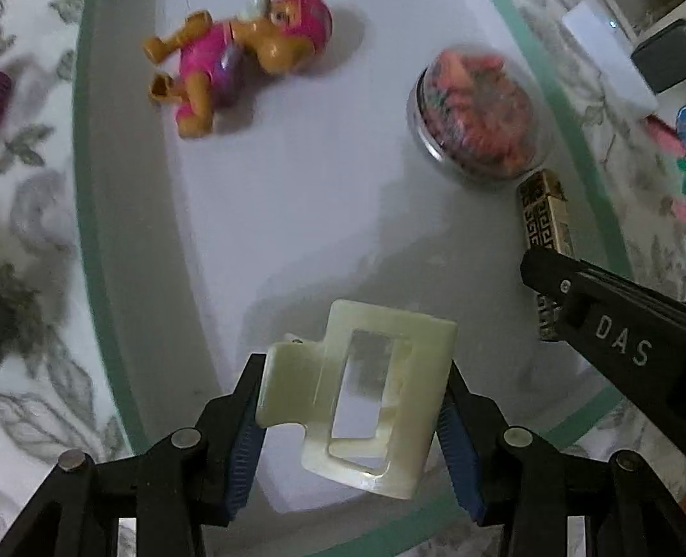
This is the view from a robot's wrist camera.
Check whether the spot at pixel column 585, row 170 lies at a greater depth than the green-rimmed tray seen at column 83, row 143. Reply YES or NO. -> YES
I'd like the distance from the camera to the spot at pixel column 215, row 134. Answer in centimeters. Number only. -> 14.5
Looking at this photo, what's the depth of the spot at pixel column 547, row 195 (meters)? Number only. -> 0.163
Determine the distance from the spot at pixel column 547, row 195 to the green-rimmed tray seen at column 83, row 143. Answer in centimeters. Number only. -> 19.3
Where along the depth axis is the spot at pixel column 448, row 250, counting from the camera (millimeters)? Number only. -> 167
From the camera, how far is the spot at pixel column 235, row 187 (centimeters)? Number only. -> 14.5
